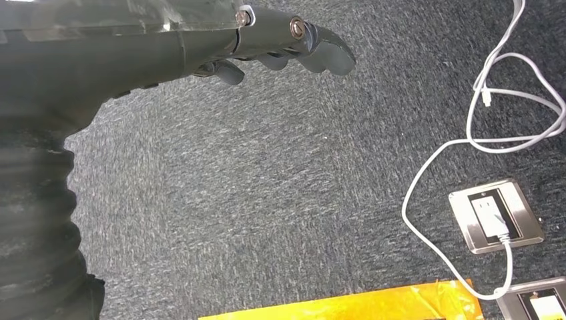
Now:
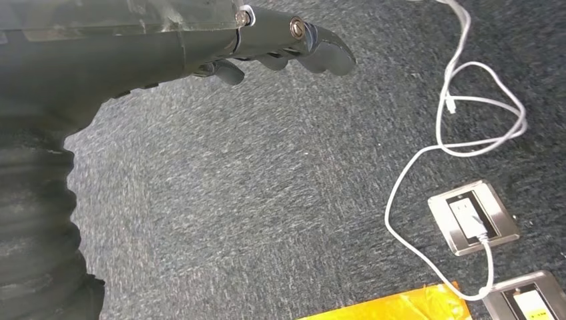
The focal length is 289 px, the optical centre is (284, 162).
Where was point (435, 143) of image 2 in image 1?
[463, 137]
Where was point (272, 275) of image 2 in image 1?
[282, 257]
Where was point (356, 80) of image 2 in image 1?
[384, 65]
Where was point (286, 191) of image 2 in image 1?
[302, 174]
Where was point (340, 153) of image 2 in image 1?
[361, 139]
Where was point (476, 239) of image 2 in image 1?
[496, 238]
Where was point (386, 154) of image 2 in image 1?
[408, 144]
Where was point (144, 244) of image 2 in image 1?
[157, 215]
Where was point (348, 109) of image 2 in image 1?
[373, 94]
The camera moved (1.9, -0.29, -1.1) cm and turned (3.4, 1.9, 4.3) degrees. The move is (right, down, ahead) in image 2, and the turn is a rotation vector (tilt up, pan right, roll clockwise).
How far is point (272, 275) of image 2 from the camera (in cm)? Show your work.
Match in image 1: (282, 257)
Lens distortion: small
With the camera's turn undone = (282, 257) rotated by (-3.4, -1.9, -4.3) degrees = (280, 277)
Parallax in x = 280 - 272 = 8 px, too small to triangulate
Depth ≈ 65.5 cm
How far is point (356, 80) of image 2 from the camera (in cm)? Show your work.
Match in image 1: (384, 65)
Lens distortion: small
With the camera's turn undone = (384, 65) rotated by (-3.4, -1.9, -4.3) degrees = (365, 78)
Parallax in x = 365 - 356 = 9 px, too small to triangulate
Depth ≈ 71.3 cm
